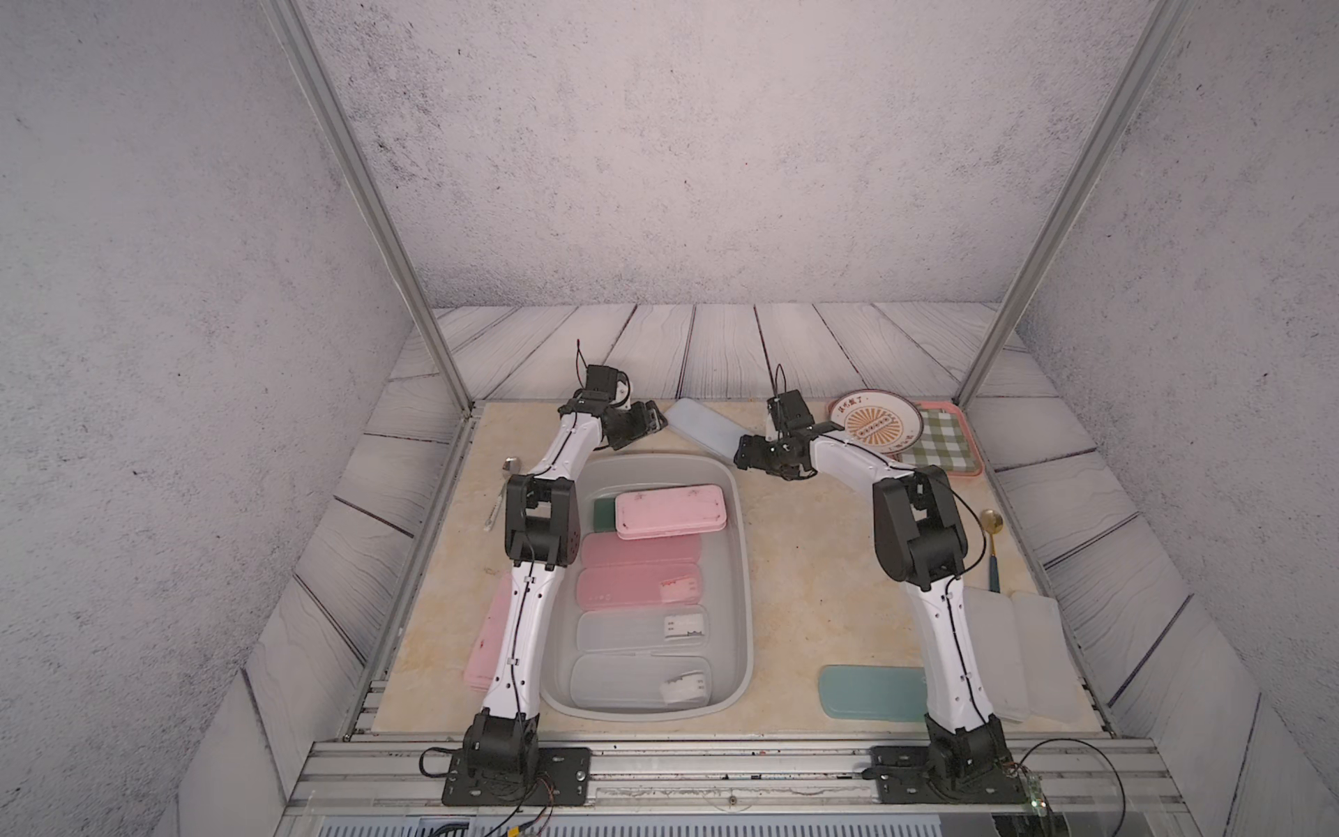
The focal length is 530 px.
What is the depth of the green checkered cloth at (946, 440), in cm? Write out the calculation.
Endpoints: (920, 440), (971, 440)
True span ~ 10.8 cm
Span in pixels = 971 - 920 = 51 px
Distance = focal length * true span / span in pixels = 530 * 10.8 / 51 = 112.2 cm
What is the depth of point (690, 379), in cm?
122.4
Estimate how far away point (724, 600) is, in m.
0.909
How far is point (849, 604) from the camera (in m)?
0.916
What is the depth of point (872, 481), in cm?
67.6
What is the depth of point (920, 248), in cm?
98.5
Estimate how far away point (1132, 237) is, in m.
0.796
